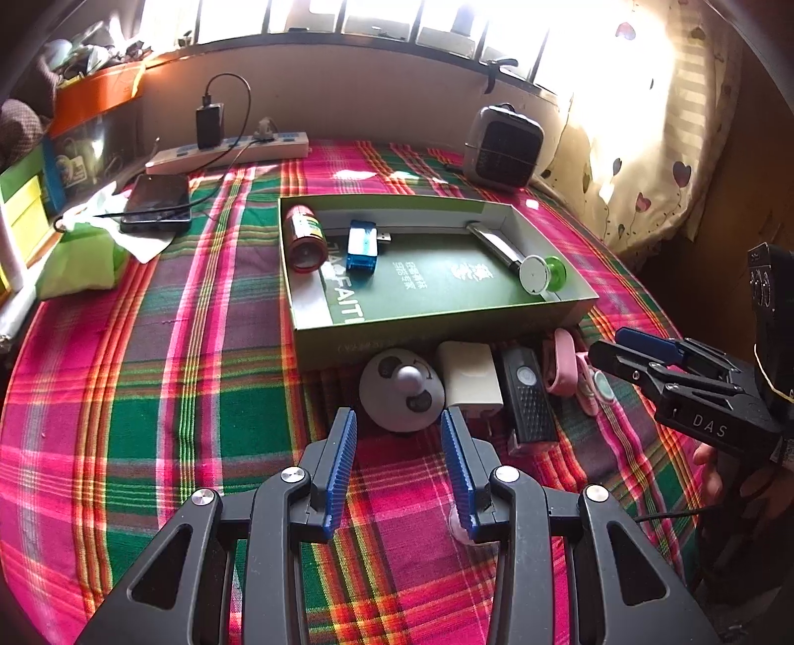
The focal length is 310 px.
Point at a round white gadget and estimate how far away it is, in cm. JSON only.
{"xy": [402, 392], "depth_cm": 14.5}
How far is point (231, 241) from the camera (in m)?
0.22
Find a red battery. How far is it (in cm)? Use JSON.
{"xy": [305, 237], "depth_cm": 18.8}
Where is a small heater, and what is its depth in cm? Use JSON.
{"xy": [501, 146], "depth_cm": 36.9}
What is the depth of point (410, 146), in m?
0.51
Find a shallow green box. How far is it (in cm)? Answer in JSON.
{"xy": [437, 324], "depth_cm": 16.4}
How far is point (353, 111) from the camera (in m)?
0.46
